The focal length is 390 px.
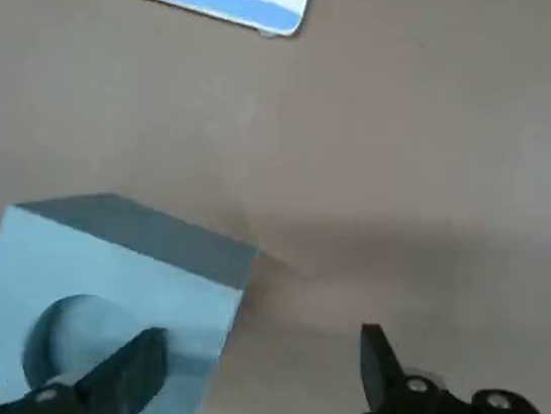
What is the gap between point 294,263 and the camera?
0.22m

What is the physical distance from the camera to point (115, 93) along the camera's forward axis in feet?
0.70

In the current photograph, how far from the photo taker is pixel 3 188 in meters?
0.22

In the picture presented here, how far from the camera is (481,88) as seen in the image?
0.21m

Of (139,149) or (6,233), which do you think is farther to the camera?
(139,149)

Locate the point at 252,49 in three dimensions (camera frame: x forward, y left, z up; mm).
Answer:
(211, 12, 85)

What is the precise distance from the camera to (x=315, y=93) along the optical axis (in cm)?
21.2

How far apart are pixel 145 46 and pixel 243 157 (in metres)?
0.08

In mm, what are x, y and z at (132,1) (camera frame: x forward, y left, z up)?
(210, 76, 110)

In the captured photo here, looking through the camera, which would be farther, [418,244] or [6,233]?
[418,244]

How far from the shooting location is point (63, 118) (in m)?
0.22

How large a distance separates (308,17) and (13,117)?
0.558 feet

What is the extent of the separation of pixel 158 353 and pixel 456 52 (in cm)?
20.7

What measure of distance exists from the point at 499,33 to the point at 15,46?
0.860 feet

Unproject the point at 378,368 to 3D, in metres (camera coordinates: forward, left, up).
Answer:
(0.112, -0.030, -0.047)

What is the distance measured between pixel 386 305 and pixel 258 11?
0.17 metres

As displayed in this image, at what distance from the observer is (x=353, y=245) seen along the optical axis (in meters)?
0.22

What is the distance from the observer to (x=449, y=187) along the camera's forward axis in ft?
0.70

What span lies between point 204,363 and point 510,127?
0.20 meters

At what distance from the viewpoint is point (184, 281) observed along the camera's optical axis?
14.2 centimetres
